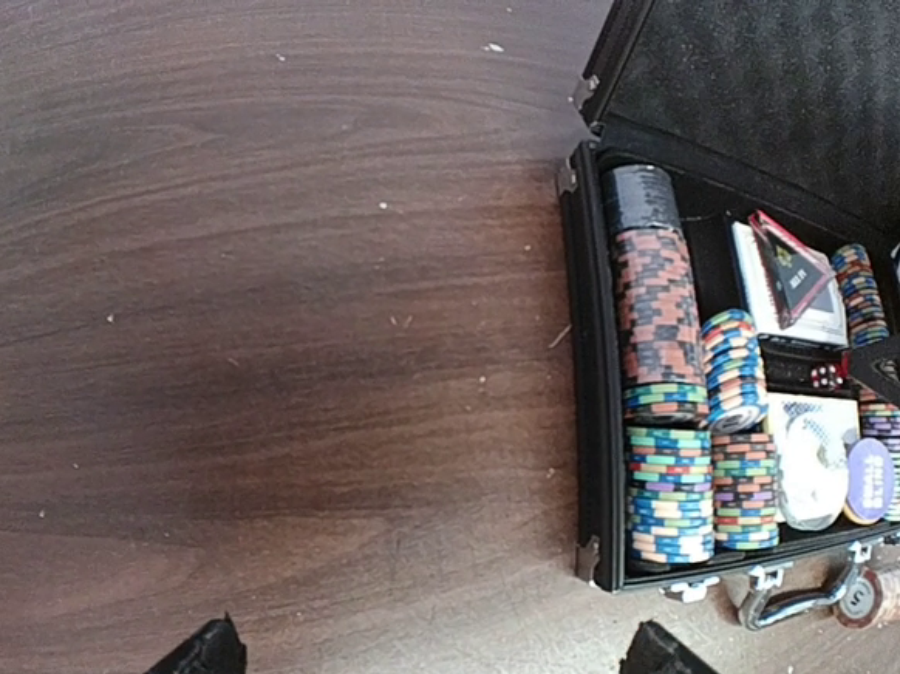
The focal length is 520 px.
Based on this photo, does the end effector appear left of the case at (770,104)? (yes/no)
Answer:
Yes.
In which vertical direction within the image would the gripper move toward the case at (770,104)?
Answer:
Up.
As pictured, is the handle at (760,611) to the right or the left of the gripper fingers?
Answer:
Right.
